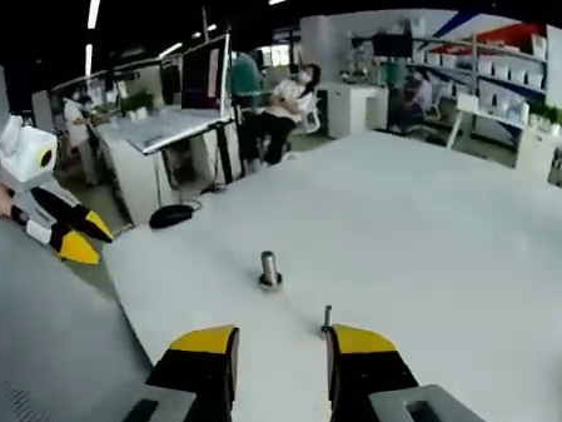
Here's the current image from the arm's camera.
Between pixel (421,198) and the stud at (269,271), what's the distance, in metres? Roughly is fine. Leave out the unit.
0.45
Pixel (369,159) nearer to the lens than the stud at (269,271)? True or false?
false
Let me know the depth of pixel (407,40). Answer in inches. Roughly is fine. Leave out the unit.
117
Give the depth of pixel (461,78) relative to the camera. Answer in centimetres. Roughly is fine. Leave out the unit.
365
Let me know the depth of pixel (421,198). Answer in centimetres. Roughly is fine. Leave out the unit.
60
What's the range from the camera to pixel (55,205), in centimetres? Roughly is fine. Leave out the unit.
25
